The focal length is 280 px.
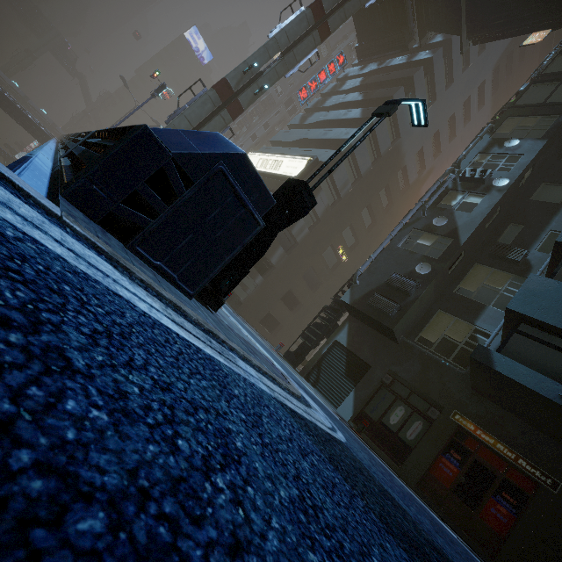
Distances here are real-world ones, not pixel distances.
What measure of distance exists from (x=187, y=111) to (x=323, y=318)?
14755 mm

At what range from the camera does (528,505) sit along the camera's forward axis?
27.1ft

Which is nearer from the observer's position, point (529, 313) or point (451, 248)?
point (529, 313)

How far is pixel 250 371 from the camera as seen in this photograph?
3.11 metres

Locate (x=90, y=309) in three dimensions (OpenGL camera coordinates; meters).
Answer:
(-0.79, -0.12, -1.16)

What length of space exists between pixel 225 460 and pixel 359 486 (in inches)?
83.4

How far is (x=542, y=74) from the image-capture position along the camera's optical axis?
54.4 feet

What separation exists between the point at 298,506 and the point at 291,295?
26774 millimetres

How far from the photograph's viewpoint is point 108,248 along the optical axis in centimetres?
243

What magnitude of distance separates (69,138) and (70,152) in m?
12.0

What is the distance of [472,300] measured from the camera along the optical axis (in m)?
12.3

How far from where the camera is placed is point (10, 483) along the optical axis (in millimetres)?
422

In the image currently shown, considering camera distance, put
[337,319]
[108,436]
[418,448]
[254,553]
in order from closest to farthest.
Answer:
[108,436]
[254,553]
[418,448]
[337,319]

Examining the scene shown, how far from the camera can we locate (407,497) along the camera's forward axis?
5.14 m

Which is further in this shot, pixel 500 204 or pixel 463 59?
pixel 463 59

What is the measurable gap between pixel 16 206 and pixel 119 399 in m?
1.39

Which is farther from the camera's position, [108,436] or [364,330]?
[364,330]

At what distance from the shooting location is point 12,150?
54.3 meters

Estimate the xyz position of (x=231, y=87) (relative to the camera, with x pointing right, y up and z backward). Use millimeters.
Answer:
(-3153, 12306, -17859)

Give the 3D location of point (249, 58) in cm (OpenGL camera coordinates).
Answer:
(-200, 1425, -1798)

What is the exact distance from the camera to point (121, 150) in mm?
3043

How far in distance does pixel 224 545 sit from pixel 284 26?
2529cm

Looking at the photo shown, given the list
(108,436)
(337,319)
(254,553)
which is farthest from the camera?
(337,319)
